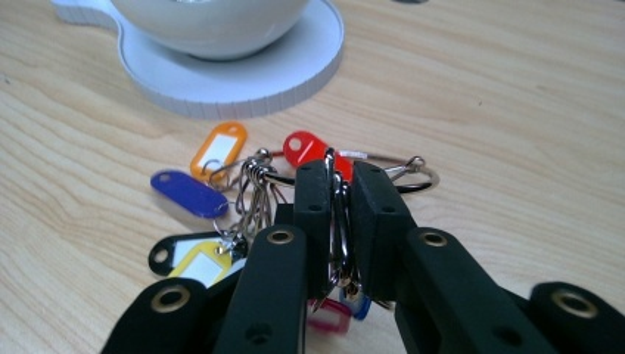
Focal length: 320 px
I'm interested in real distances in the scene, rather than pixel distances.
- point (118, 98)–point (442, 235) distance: 9 inches.
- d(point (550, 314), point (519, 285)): 5 inches.
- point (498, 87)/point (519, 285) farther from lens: Point (498, 87).
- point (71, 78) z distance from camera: 9 inches.
